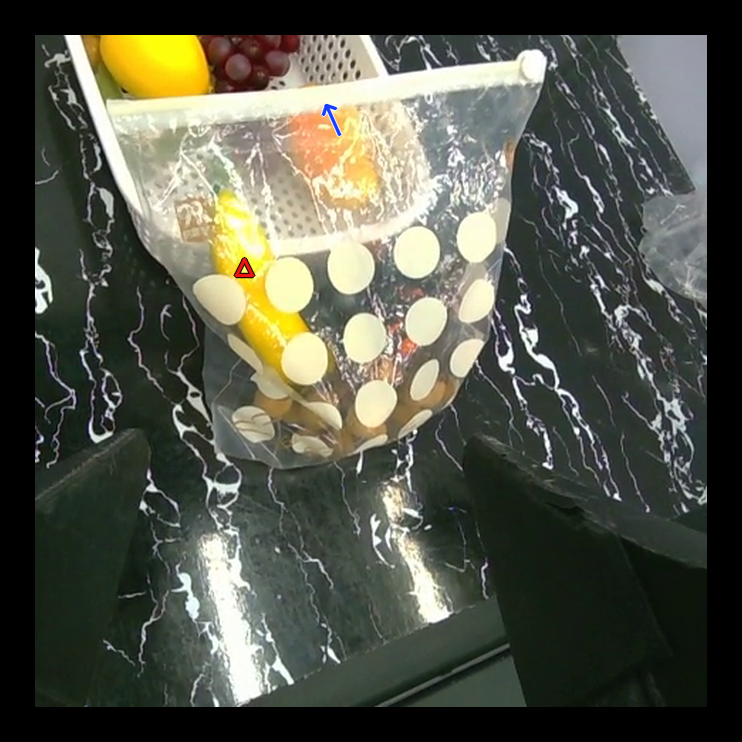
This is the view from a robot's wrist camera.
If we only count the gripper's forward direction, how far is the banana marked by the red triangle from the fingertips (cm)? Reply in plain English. Approx. 14.4 centimetres.
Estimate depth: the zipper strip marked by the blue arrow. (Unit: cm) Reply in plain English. It's about 28.9 centimetres away.
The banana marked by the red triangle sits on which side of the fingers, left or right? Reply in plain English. Should be left.
